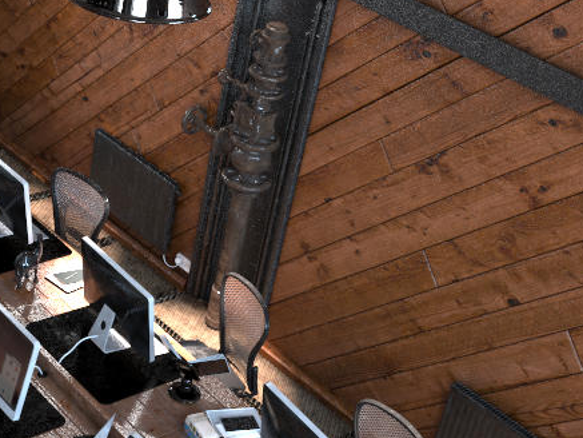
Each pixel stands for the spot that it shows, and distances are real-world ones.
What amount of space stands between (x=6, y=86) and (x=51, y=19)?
1011mm

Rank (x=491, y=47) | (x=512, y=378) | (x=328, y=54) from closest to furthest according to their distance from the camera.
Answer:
(x=491, y=47)
(x=512, y=378)
(x=328, y=54)

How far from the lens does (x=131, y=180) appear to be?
915 centimetres

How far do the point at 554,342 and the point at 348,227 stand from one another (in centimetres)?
159

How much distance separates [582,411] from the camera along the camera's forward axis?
677cm

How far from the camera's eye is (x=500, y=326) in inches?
277

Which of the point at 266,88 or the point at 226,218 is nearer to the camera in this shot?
the point at 266,88

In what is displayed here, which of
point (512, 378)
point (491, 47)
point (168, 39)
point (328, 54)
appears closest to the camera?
point (491, 47)

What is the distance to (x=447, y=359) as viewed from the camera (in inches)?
291

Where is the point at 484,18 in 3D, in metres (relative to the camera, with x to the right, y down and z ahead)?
(1.07, -1.12, 6.64)

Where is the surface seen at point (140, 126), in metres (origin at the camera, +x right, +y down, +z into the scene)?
(-1.16, -0.71, 9.06)

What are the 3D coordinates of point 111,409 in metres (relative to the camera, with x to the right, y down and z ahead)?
(-1.00, 1.06, 6.54)

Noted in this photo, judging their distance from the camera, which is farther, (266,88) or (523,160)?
(266,88)

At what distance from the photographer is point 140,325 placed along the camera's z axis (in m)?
6.71

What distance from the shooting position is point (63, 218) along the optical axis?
8.29 metres

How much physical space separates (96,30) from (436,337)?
12.2 ft

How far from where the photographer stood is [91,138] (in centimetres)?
956

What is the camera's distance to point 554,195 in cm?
658

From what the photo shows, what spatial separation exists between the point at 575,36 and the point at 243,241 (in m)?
3.01

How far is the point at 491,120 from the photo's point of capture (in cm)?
676

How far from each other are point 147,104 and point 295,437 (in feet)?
12.3

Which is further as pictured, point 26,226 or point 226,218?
point 226,218

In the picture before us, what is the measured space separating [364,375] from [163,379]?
64.7 inches
